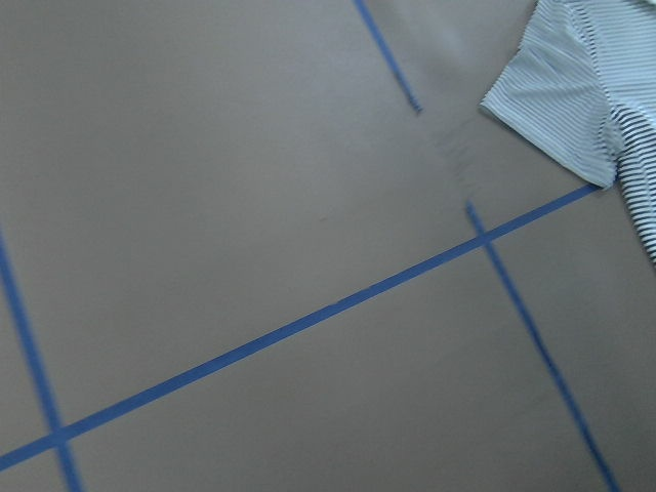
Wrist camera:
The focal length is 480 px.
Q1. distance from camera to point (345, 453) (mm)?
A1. About 403 millimetres.

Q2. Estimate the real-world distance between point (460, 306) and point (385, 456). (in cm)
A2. About 15.4 centimetres.

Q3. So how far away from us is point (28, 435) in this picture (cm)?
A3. About 35.8 centimetres.

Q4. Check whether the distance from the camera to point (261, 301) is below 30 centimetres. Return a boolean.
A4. False

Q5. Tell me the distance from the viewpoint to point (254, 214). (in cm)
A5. About 44.4 centimetres.

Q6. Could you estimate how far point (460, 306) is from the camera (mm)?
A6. About 460 millimetres.

